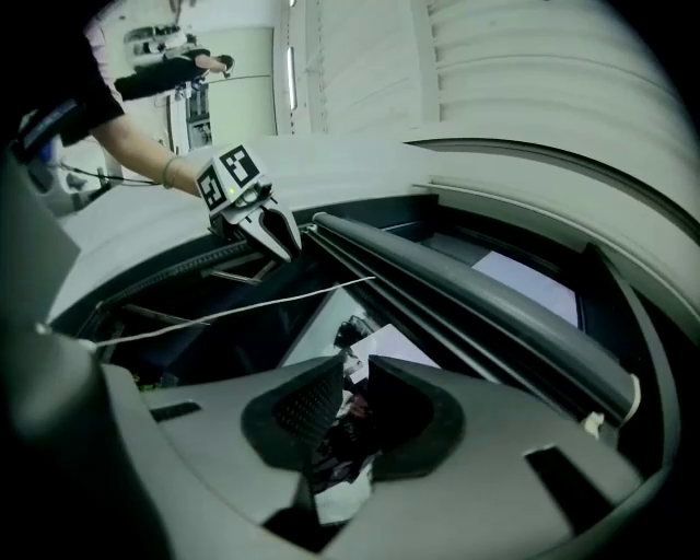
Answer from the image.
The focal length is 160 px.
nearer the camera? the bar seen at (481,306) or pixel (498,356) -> pixel (498,356)
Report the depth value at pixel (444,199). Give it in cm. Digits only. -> 77.3
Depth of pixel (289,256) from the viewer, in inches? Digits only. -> 9.9
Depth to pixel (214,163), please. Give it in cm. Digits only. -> 14.2
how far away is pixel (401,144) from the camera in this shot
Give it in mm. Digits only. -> 591
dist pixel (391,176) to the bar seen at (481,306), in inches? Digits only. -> 26.6
